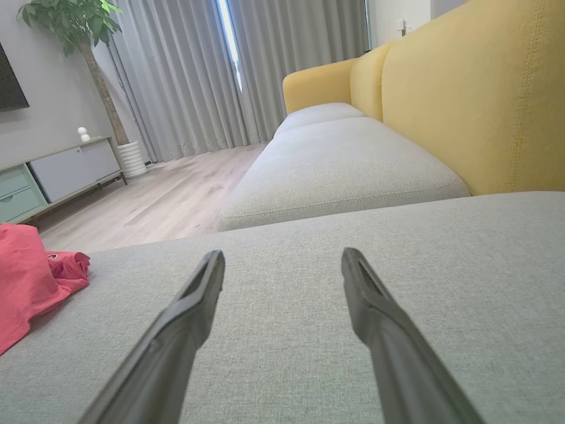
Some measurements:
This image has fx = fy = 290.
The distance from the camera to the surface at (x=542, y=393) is 6.3 inches.
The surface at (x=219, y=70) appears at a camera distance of 135.5 inches.
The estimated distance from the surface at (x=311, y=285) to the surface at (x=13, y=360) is 12.0 inches.
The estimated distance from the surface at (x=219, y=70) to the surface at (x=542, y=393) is 149.9 inches.
